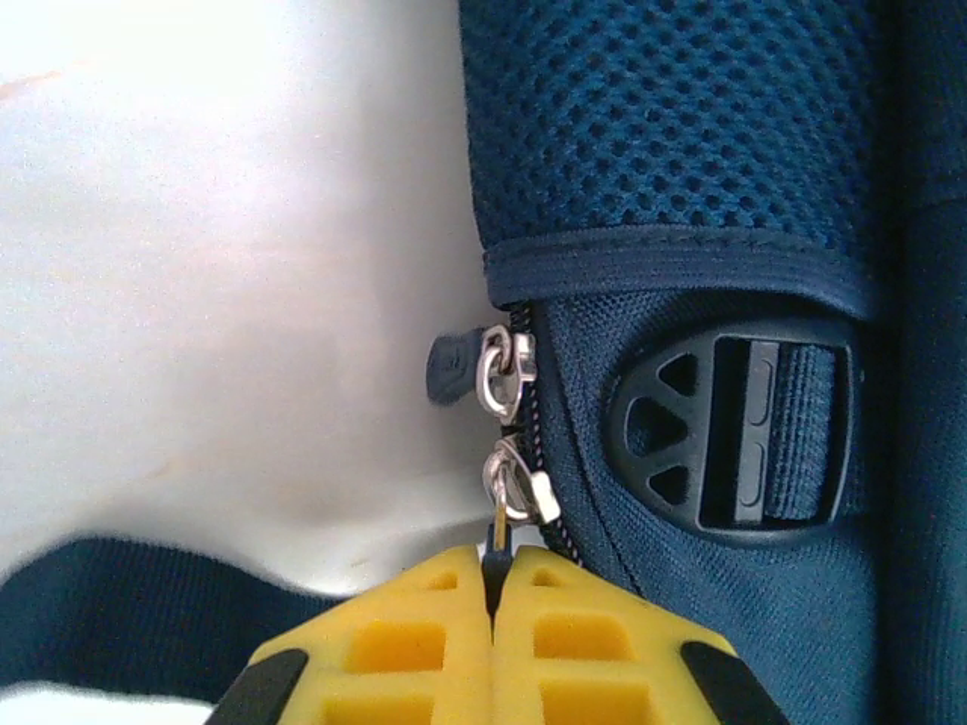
**Please compute the straight-line distance between the strap seen at x=112, y=615 and the buckle seen at x=703, y=393. Tell me briefly.**
Around 0.104 m, point to point.

**Check whether the width of the buckle is under 0.02 m. (Y/N)**
N

